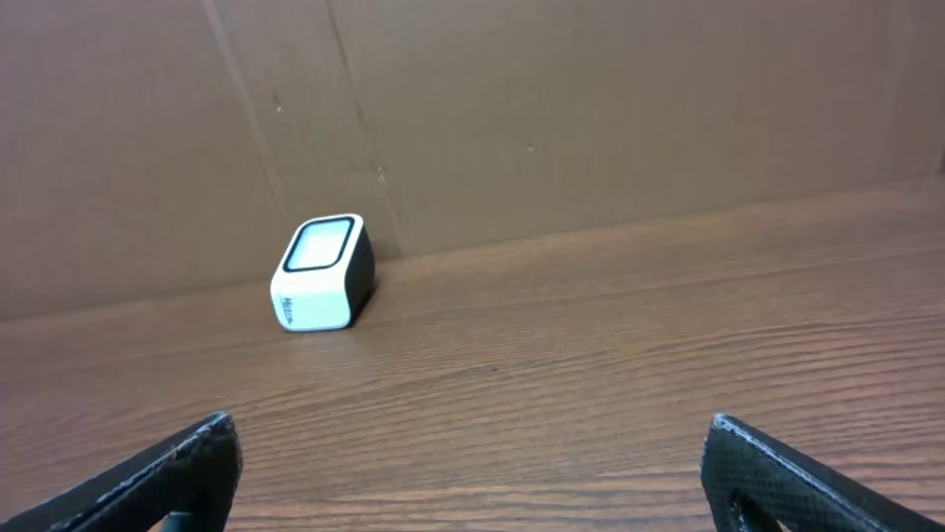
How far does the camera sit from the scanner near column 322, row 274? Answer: ~50.4 cm
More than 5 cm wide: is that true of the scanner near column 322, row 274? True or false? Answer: True
